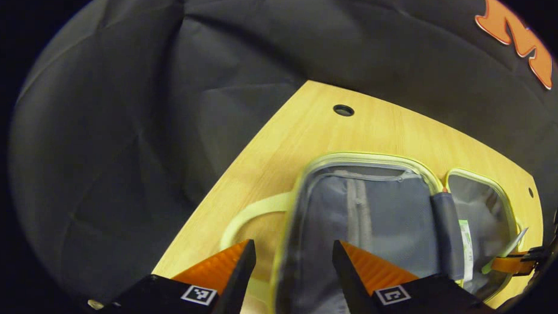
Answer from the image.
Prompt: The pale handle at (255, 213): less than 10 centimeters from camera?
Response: no

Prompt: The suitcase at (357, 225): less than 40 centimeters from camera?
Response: yes

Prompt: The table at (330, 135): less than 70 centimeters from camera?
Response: yes

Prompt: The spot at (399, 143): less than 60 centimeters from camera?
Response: yes

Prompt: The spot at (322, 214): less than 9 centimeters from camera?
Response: no

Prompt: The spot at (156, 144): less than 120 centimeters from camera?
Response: yes

